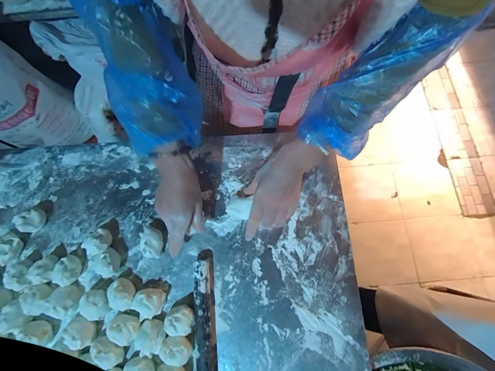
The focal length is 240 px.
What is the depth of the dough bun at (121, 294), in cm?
42.0
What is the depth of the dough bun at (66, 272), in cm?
42.9
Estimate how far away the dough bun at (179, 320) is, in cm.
40.8
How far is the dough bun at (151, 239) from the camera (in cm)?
44.4
